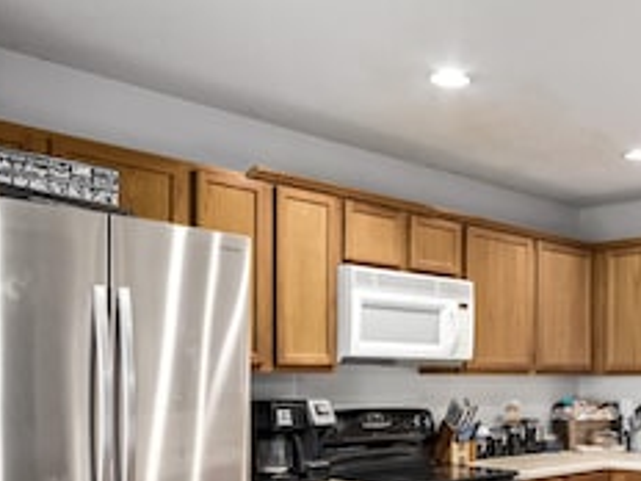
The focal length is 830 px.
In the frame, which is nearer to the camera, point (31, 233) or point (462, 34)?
point (31, 233)

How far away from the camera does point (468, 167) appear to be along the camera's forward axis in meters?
4.64

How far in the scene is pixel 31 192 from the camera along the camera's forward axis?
258 cm

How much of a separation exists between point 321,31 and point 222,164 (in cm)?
112

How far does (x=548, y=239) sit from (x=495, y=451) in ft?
4.24

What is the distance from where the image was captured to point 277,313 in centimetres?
353

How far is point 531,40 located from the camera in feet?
9.35

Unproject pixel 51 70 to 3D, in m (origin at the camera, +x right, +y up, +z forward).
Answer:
(-0.95, 0.60, 3.48)

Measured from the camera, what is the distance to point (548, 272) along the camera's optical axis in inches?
187

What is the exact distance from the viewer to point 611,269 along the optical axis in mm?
4933

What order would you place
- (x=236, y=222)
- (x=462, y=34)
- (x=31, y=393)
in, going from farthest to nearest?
(x=236, y=222), (x=462, y=34), (x=31, y=393)

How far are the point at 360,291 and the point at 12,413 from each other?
1732mm

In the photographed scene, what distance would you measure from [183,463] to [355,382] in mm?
1645

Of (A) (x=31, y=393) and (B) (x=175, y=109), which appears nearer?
(A) (x=31, y=393)

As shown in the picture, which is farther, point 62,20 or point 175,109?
point 175,109

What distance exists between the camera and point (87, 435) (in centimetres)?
241

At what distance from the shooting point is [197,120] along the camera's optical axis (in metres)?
3.84

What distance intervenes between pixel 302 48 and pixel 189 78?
2.03ft

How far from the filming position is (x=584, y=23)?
268 centimetres

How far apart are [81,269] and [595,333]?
11.3ft

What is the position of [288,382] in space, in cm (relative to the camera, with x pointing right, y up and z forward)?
(-13, -66, 386)

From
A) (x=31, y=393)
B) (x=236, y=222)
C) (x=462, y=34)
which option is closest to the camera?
(x=31, y=393)

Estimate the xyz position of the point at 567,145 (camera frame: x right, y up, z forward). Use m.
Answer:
(1.24, 0.47, 4.05)
